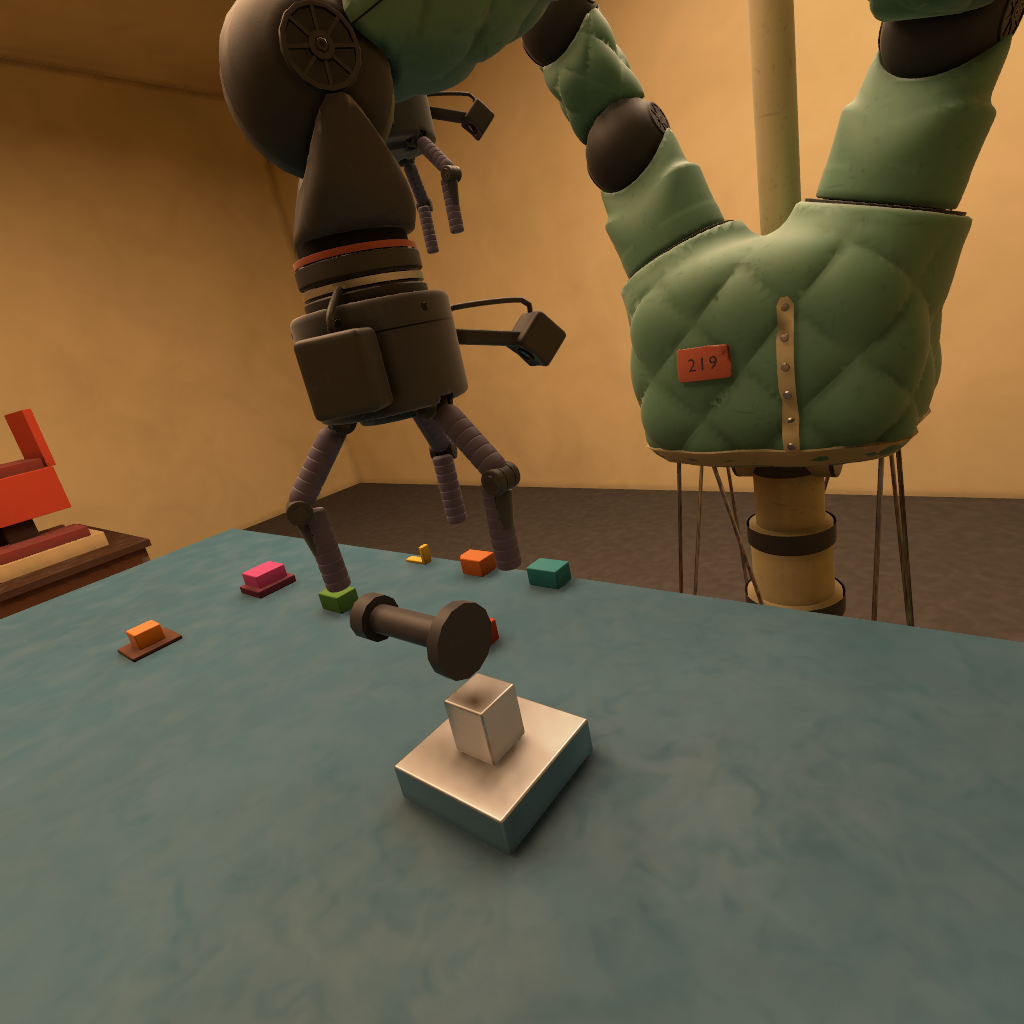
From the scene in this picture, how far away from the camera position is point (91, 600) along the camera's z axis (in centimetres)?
97.2

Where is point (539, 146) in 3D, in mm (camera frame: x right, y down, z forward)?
(150, -1995, 3092)

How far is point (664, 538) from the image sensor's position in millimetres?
2702

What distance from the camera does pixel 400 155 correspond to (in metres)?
0.570

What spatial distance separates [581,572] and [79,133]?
4161mm

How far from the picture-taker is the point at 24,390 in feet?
11.221

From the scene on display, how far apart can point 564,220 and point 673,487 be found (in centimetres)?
163.0

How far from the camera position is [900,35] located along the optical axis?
56.9cm

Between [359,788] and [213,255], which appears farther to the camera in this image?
[213,255]

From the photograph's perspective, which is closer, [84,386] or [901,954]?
[901,954]

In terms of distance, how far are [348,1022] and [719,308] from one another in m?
0.710

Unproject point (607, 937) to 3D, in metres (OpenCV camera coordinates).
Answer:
(0.048, 0.215, 0.287)

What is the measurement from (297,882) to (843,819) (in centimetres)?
32.9

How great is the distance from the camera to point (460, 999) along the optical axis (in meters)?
0.273

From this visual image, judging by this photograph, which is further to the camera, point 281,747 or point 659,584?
point 659,584

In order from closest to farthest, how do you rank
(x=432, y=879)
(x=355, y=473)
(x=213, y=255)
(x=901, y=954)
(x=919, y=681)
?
(x=901, y=954) < (x=432, y=879) < (x=919, y=681) < (x=213, y=255) < (x=355, y=473)

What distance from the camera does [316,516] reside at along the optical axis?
11.97 inches

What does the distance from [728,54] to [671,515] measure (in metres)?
2.058

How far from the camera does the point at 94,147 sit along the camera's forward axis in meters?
3.628

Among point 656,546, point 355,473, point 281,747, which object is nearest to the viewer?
point 281,747

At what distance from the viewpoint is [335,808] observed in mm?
406

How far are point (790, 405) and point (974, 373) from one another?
2318 mm

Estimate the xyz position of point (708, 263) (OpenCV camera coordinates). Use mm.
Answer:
(237, -300, 684)
